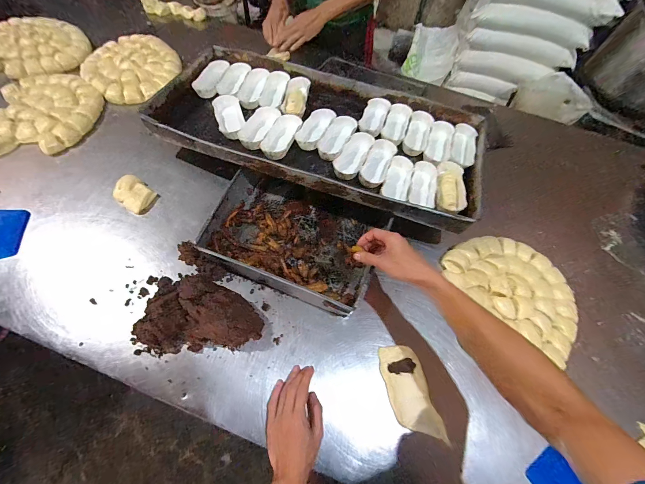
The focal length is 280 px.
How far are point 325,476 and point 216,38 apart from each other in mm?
1548

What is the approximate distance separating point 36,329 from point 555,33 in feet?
9.46

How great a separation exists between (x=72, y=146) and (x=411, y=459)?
1.05 m

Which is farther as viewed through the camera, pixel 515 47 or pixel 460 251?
pixel 515 47

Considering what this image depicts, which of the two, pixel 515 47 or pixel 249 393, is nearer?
pixel 249 393

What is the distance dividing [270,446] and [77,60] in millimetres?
1253

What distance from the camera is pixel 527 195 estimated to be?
940mm

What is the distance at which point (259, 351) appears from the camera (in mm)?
540

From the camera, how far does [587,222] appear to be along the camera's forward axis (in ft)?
2.63

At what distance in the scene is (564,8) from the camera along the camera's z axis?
5.948 ft

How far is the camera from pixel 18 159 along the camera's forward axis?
2.303 feet

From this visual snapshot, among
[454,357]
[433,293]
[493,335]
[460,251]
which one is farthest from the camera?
[460,251]

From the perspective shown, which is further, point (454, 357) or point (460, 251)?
point (460, 251)

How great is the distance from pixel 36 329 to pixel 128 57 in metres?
0.85

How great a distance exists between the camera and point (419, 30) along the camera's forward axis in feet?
7.39

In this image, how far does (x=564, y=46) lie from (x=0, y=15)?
2904 millimetres

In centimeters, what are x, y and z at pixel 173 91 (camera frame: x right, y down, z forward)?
(-40.0, -40.3, 75.4)

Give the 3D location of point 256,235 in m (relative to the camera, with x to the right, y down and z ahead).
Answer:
(-0.157, -0.014, 0.672)

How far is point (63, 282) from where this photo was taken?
0.57 m

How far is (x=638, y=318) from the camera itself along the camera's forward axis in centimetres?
67.8

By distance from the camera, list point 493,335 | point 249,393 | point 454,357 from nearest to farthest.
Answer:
point 493,335
point 249,393
point 454,357

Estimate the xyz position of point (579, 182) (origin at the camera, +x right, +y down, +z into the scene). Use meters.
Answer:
(0.792, -0.184, 0.865)

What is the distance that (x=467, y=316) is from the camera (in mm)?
418
